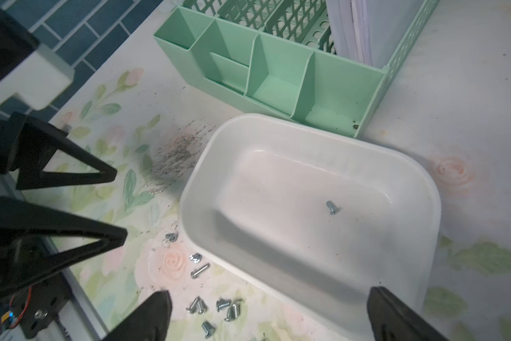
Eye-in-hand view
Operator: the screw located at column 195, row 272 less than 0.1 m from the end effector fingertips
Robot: no
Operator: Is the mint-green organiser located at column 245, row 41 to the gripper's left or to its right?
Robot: left
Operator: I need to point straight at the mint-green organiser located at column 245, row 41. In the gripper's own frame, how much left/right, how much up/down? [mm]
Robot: left 27 / up 116
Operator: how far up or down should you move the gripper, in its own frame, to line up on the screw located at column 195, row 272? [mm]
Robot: down 137
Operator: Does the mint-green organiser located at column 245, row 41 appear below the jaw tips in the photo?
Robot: no
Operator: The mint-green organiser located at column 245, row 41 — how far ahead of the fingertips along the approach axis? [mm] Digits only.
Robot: 283
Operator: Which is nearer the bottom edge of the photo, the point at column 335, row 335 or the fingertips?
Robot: the point at column 335, row 335
